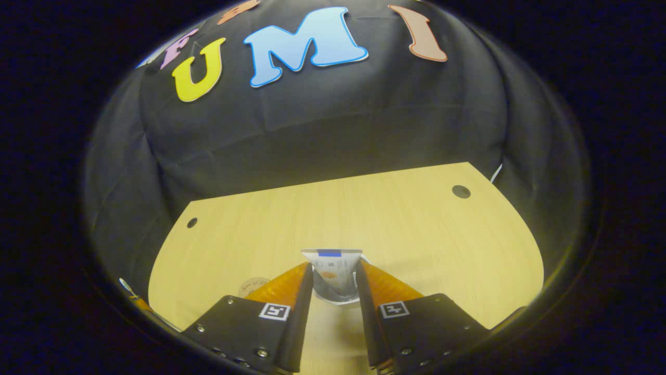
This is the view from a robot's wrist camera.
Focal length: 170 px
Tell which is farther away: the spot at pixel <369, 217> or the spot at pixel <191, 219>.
The spot at pixel <191, 219>.

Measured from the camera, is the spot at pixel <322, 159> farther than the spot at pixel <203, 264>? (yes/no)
Yes.

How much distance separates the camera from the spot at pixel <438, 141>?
Roughly 446 mm.

